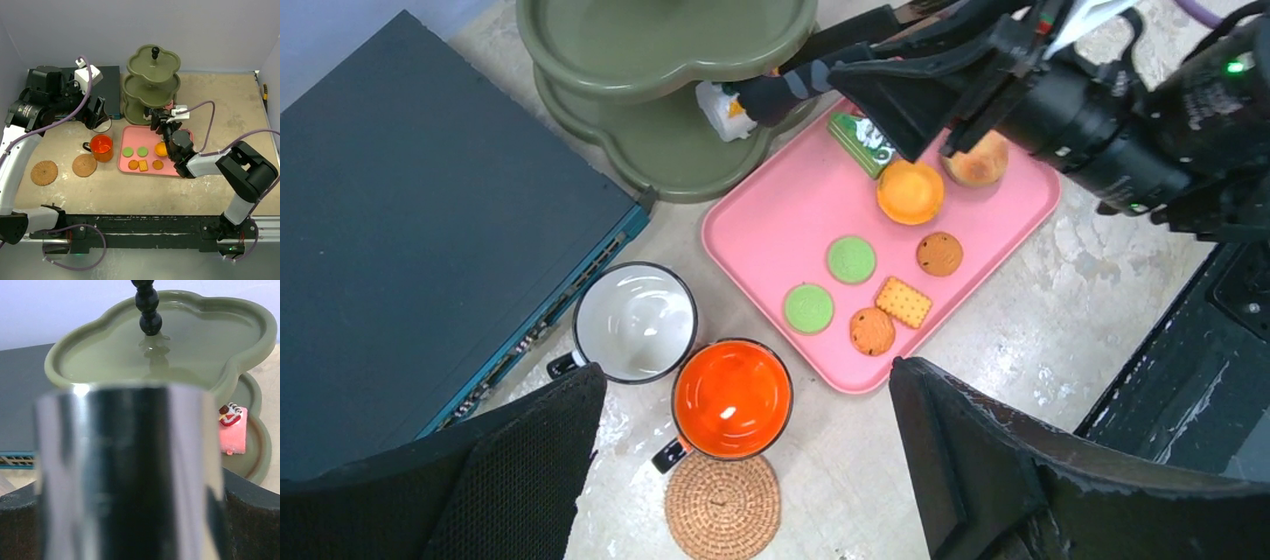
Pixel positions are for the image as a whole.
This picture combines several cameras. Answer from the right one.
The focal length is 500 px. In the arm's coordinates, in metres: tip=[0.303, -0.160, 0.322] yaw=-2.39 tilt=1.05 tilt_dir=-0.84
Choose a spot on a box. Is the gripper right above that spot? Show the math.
Box: at (420, 198)
Spot straight below the gripper: (762, 387)
Offset right in the image ~ -0.290 m
Offset up in the image ~ 0.155 m
Image right, in the arm's axes = (cos(yaw), sin(yaw)) = (cos(-2.39), sin(-2.39)) = (-0.731, -0.683)
Image up, in the arm's axes = (-sin(yaw), cos(yaw)) = (0.683, -0.731)
Move = offset right * image right + offset up * image up = -0.290 * (-0.731, -0.683) + 0.155 * (0.683, -0.731) = (0.318, 0.085) m
Target = tip + move = (0.303, -0.160) + (0.318, 0.085) = (0.621, -0.075) m
Length of the move = sqrt(0.318**2 + 0.085**2) = 0.329 m
Lined up (within 0.02 m)? 0.329 >= 0.02, so no
